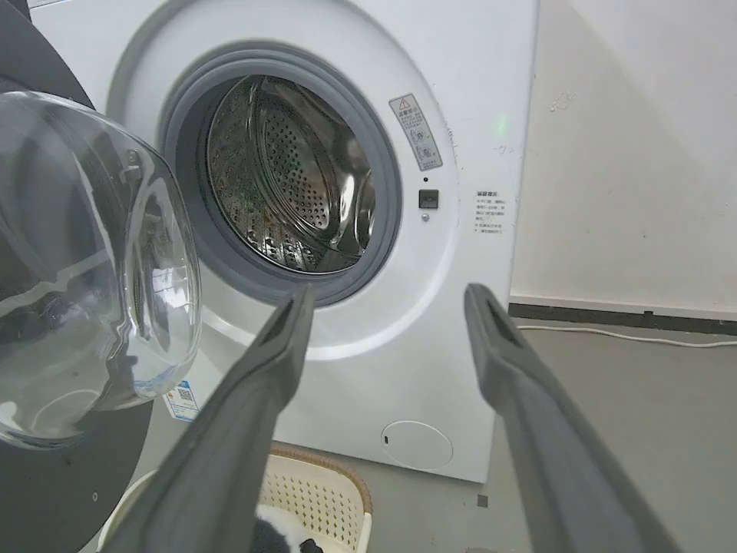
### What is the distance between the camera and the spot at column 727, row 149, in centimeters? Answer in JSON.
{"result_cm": 72.1}

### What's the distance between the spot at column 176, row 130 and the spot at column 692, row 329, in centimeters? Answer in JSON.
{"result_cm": 116.2}

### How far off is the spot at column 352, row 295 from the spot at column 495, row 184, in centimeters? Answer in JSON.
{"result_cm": 23.6}

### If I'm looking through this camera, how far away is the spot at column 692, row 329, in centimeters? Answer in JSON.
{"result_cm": 88.5}

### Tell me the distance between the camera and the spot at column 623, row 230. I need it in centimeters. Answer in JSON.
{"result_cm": 84.0}

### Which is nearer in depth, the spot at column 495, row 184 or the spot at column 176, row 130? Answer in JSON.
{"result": "spot at column 495, row 184"}

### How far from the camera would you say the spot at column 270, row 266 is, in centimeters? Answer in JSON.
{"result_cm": 60.7}

